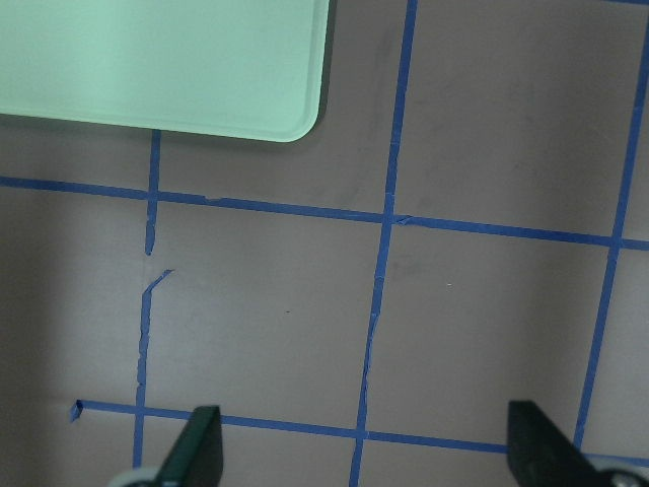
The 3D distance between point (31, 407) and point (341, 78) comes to 485 mm.
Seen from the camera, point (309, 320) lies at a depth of 499 mm.
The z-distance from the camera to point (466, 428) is 511 mm.
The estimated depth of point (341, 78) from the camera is 469 mm.
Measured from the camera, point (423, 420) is 510 mm away.
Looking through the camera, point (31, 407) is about 515 mm away.
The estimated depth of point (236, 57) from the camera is 467 mm.
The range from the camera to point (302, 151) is 479 mm.
